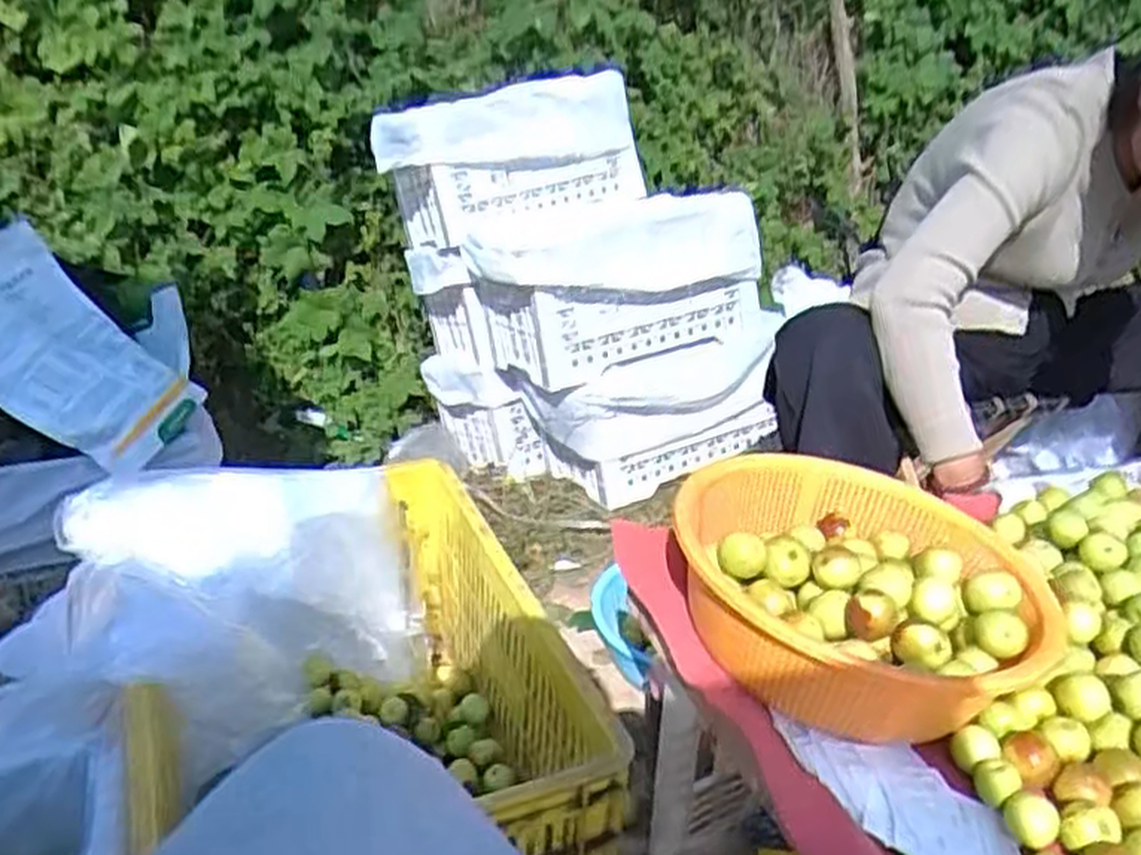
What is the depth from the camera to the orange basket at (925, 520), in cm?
67.5
